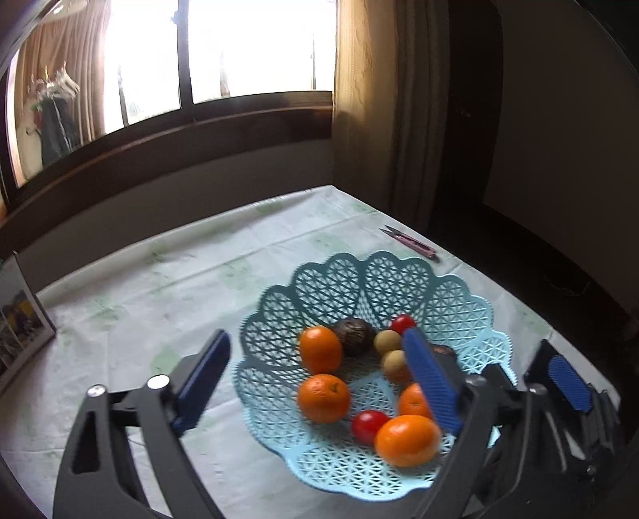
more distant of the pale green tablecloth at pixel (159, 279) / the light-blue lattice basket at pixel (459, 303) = The pale green tablecloth
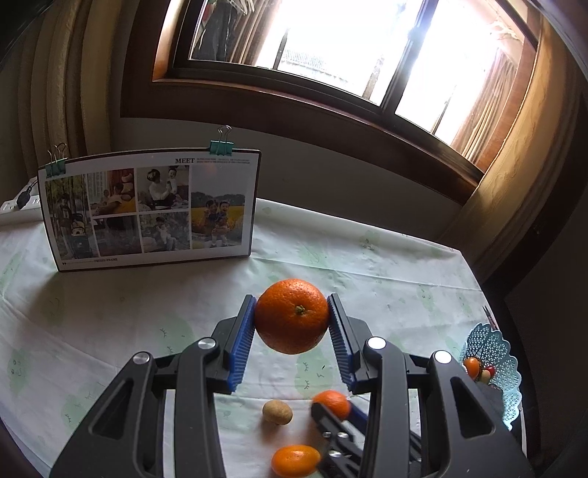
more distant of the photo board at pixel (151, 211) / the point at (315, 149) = The point at (315, 149)
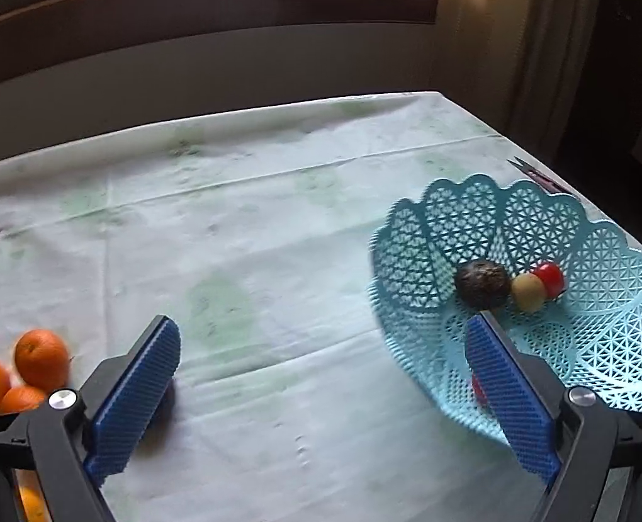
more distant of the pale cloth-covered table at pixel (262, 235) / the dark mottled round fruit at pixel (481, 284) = The pale cloth-covered table
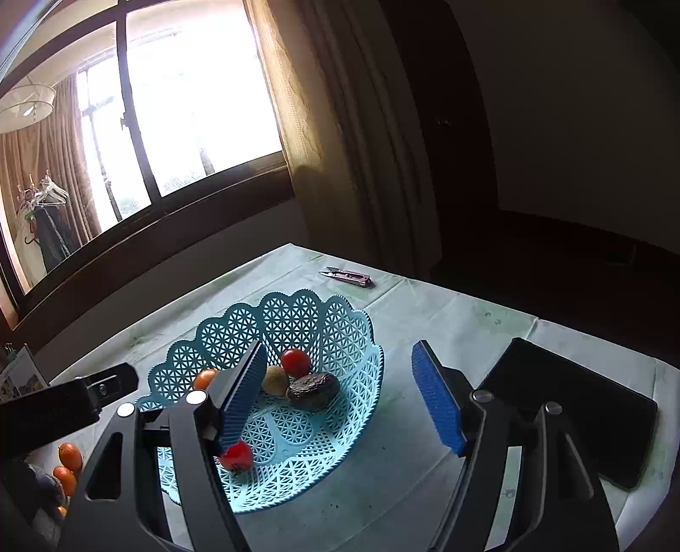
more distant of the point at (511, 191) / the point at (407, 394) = The point at (511, 191)
